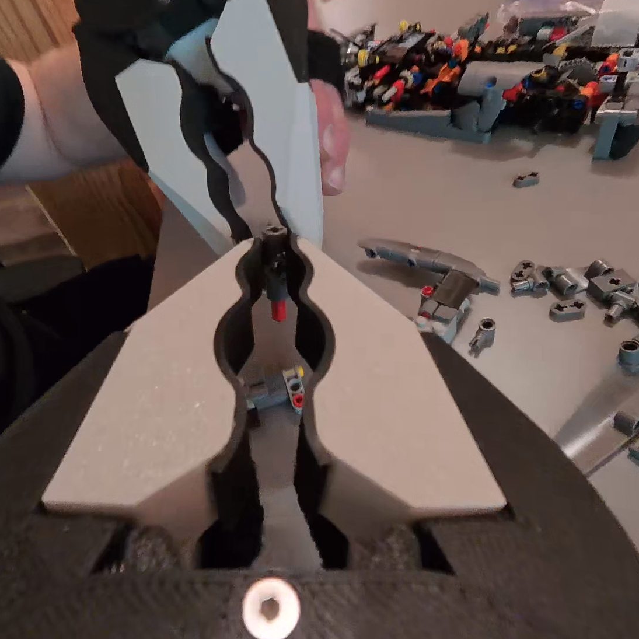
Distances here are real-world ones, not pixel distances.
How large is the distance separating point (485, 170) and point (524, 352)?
0.146m

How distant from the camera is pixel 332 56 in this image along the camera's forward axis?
20.0 cm

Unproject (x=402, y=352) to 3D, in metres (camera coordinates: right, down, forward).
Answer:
(0.015, 0.006, 0.092)

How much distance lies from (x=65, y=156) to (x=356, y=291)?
37.9cm

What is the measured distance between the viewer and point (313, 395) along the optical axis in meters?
0.081

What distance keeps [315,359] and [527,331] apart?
159 millimetres

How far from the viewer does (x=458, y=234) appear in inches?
11.08

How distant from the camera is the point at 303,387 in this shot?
0.232 metres

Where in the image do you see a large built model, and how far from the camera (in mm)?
[506, 82], 301 mm

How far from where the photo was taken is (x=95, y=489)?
0.064 m

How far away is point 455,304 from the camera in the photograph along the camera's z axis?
0.229m

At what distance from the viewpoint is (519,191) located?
29.6cm

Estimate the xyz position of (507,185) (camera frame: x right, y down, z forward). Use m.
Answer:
(0.117, -0.086, 0.303)

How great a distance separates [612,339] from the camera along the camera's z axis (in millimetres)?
222
